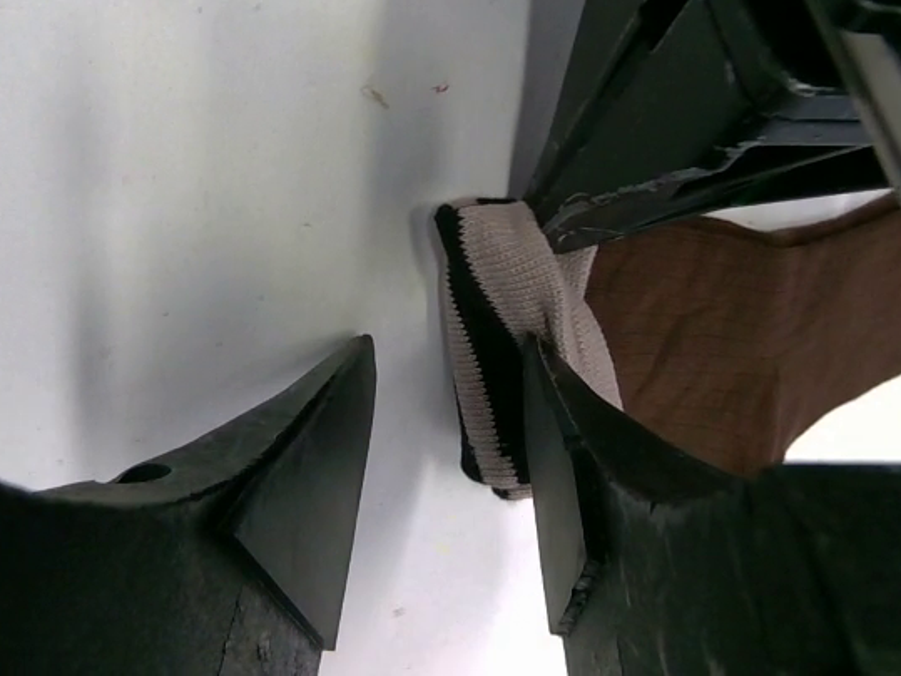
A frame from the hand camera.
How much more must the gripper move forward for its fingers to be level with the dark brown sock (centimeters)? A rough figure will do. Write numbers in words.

Three centimetres.

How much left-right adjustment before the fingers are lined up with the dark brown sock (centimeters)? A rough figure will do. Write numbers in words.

Right: nine centimetres.

